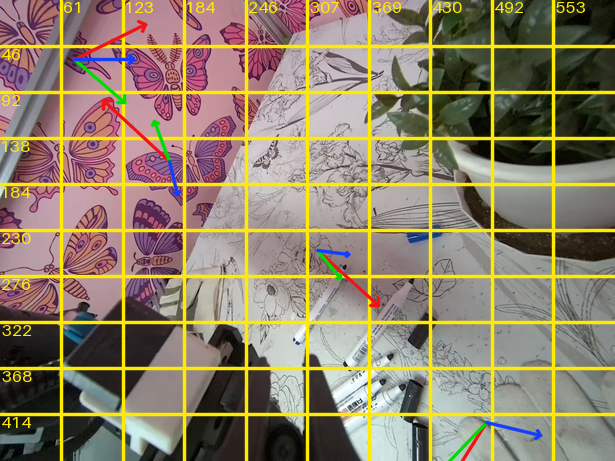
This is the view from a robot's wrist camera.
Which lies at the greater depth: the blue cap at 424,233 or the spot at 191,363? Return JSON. {"estimate": "blue cap at 424,233"}
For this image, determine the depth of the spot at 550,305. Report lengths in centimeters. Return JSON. {"estimate_cm": 24}
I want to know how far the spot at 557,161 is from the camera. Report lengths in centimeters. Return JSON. {"estimate_cm": 16}
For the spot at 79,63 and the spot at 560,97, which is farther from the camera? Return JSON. {"estimate": "spot at 79,63"}
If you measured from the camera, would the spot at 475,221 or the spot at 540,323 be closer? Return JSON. {"estimate": "spot at 540,323"}
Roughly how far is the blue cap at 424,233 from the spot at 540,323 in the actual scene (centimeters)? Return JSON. {"estimate_cm": 12}
